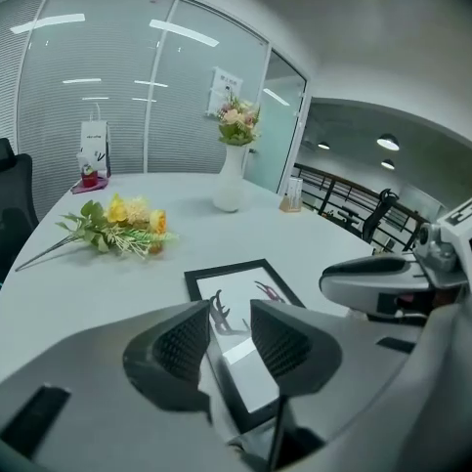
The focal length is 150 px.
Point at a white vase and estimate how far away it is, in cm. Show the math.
Location: (227, 197)
Endpoints: (218, 176), (242, 180)
Size in the image = √((242 - 218)² + (180 - 176)²) = 24 px
True size ≈ 7.5 cm
Depth = focal length × true size / size in the image = 150 × 7.5 / 24 = 46.9 cm
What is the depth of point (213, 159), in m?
1.513
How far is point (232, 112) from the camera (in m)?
0.311
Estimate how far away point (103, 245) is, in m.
0.195
